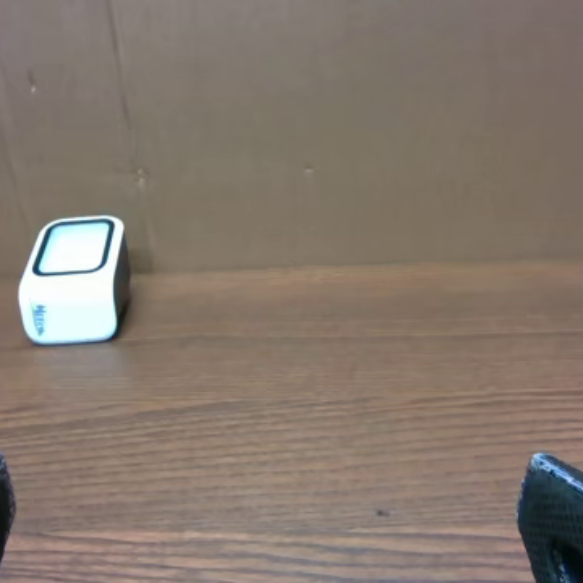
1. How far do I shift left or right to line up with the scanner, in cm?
Around 17.9 centimetres left.
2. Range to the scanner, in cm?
The scanner sits about 49.0 centimetres away.
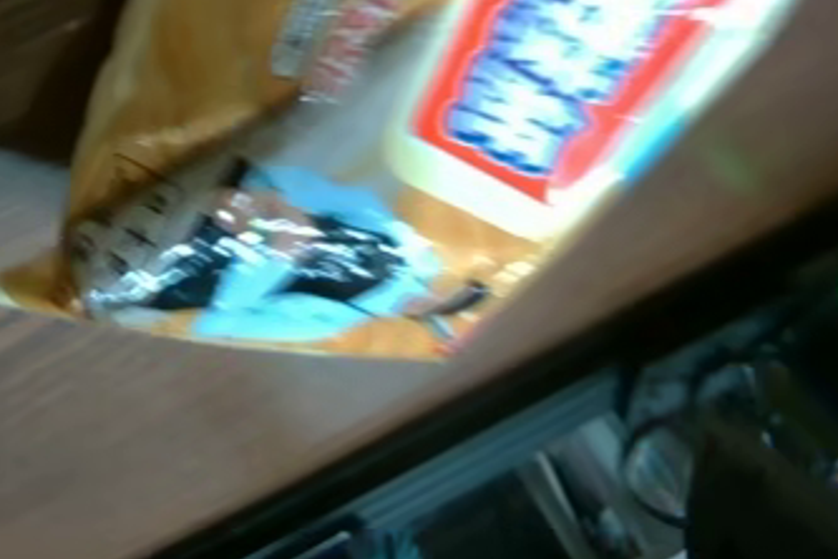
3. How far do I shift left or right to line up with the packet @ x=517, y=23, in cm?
Around 3.5 centimetres right.
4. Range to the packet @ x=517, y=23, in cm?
The packet @ x=517, y=23 sits about 13.9 centimetres away.
